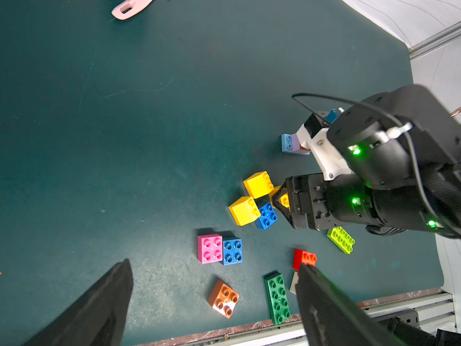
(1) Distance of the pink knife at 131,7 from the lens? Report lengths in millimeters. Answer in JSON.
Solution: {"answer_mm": 284}
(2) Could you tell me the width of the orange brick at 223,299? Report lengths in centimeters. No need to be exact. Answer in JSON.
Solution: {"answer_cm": 4}
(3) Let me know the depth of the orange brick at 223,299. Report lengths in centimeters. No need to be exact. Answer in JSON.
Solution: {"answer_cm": 27}
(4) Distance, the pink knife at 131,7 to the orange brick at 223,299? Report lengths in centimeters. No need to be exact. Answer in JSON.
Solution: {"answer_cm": 41}
